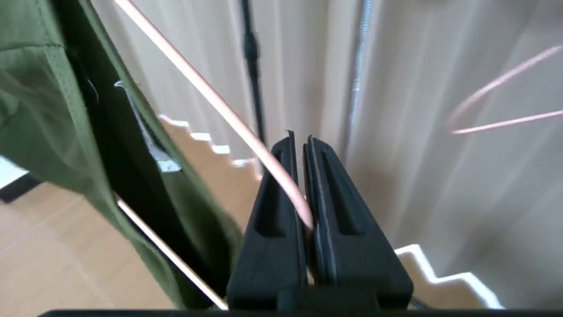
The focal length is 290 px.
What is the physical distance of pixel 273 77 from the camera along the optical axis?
896 mm

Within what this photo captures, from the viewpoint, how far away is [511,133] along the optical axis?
57.8 cm

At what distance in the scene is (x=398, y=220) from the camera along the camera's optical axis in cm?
96.2

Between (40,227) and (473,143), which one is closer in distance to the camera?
(473,143)

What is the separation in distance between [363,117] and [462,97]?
23.6 cm

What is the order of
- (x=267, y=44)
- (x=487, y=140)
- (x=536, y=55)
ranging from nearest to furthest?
(x=536, y=55)
(x=487, y=140)
(x=267, y=44)

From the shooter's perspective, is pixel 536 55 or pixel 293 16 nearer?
pixel 536 55

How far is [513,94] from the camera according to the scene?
54.4 centimetres

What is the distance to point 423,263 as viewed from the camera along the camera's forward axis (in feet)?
3.43

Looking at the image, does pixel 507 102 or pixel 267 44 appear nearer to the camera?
pixel 507 102

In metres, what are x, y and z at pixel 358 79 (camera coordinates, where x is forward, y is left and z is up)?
(0.685, -0.193, 0.186)

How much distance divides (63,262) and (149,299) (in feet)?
1.46

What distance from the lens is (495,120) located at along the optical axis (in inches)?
23.36

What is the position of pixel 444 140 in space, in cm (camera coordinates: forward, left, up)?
(68.7, -40.3, 4.1)

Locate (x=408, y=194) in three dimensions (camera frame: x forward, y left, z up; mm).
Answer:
(851, -390, -110)

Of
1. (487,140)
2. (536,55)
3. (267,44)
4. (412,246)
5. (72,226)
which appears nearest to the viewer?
(536,55)

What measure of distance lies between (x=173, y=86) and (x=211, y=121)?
25.1 cm

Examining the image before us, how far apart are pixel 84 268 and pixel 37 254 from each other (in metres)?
0.26

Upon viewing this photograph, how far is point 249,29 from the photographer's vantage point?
572 millimetres

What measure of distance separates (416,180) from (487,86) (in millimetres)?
312

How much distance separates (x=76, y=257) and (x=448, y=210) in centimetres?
142.5

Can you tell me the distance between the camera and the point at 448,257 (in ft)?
3.00

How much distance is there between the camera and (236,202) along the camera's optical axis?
134.6 centimetres
